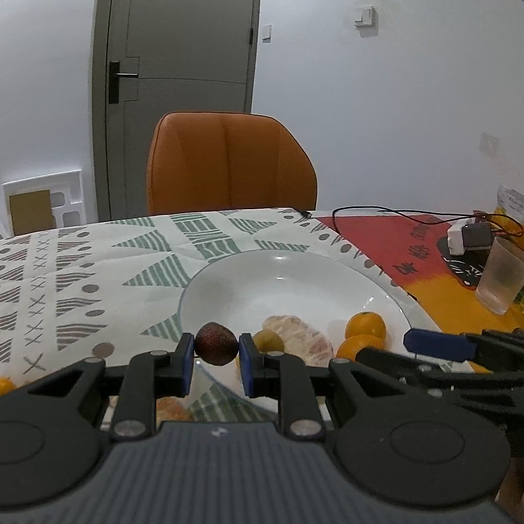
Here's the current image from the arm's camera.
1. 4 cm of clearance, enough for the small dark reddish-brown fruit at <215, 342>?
yes
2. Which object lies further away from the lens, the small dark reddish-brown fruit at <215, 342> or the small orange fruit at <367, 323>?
small orange fruit
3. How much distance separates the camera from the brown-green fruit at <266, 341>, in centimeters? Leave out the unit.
22.4
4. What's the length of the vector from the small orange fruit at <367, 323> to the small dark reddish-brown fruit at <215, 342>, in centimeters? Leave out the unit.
15.3
